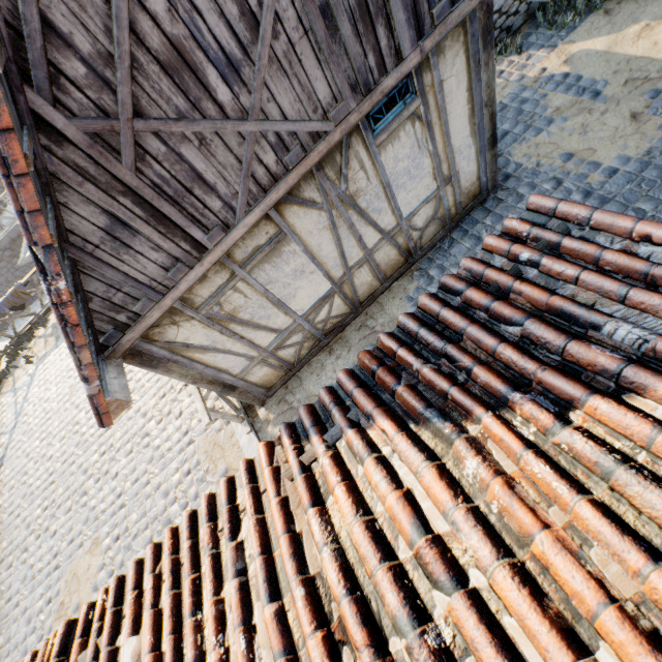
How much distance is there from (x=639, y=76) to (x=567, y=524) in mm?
7778

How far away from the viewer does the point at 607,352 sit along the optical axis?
1.36 m

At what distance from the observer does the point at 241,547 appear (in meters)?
1.93

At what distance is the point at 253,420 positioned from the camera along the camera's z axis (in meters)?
6.19

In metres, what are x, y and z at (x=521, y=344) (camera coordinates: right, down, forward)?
(0.94, 0.07, 1.64)

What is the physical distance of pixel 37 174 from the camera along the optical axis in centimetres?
224

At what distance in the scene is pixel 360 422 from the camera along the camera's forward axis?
1995mm

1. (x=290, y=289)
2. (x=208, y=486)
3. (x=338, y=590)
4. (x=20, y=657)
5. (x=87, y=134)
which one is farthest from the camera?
(x=20, y=657)

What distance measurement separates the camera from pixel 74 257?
2.79 meters

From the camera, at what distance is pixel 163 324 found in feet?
13.1

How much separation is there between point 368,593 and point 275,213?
3.55m

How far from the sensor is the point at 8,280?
1992 centimetres

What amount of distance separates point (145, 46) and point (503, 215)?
5.32 m

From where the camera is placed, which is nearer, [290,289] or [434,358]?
[434,358]

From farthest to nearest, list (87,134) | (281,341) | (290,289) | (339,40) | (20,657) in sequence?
(20,657) → (281,341) → (290,289) → (339,40) → (87,134)

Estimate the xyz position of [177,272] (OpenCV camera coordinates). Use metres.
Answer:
(-1.56, -0.59, 3.35)

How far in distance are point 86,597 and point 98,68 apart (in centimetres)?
856

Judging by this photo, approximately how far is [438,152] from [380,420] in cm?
426

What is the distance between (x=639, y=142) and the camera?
5043 millimetres

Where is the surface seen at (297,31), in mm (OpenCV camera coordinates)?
(-269, -2394, 2646)

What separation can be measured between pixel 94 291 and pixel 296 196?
230cm

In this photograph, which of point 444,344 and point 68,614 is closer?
point 444,344

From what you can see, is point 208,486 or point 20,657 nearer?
point 208,486
